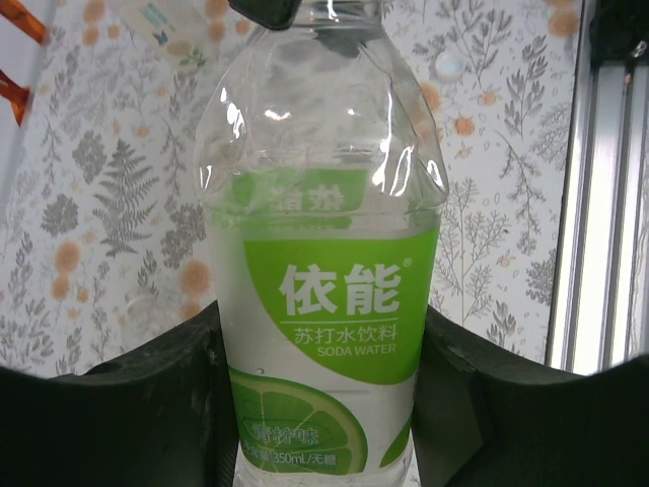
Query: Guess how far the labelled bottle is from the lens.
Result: About 0.079 meters
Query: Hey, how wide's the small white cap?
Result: About 0.031 meters
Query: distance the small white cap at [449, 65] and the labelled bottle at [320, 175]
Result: About 0.417 meters
